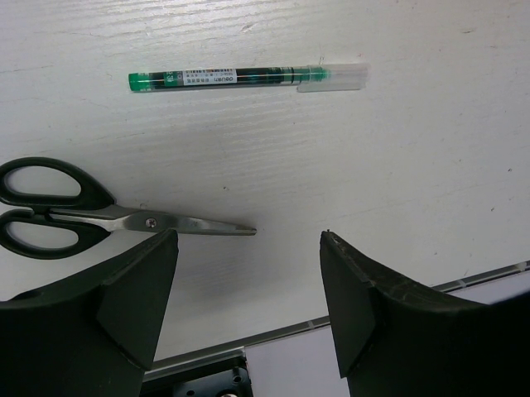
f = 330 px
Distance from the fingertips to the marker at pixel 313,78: 10.8 centimetres.
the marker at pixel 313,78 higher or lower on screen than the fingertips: Higher.
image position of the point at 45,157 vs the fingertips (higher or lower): Higher.
